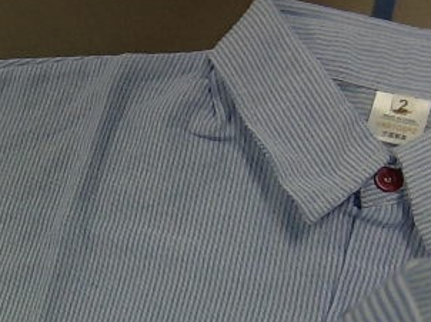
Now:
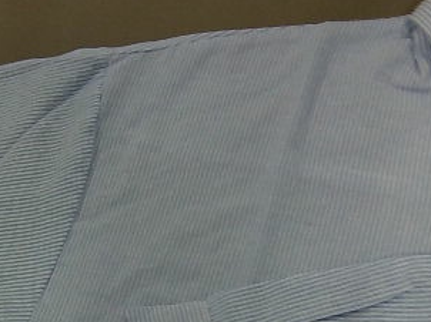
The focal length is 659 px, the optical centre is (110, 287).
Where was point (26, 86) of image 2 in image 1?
out of view
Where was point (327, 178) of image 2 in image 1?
[116, 236]
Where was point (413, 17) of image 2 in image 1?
[211, 55]
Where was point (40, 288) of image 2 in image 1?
out of view
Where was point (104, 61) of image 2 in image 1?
out of view
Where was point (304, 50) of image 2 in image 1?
[102, 86]
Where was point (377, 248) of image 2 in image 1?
[162, 316]
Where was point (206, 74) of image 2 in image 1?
out of view
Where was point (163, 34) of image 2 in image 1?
out of view
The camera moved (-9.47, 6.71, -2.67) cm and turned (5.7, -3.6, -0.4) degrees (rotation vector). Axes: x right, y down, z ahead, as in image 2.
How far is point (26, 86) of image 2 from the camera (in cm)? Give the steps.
Same point in image 1: out of view, so can't triangulate
Estimated depth ≈ 42.0 cm
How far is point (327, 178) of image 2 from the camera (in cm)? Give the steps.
Same point in image 1: (116, 236)
Lens distortion: small
Without the rotation = (116, 236) rotated by (-5.7, 3.6, 0.4) degrees = (158, 302)
Shift in x = 158 - 327 = -169 px
Pixels from centre = 158 - 110 = 48 px
Depth = (focal length * move right - pixels from centre * move ahead) / shift = (659 * (-9.47) - 48 * (-2.67)) / (-169) = (-6240.73 - (-128.16)) / (-169) = -6112.57 / (-169) = 36.2 cm
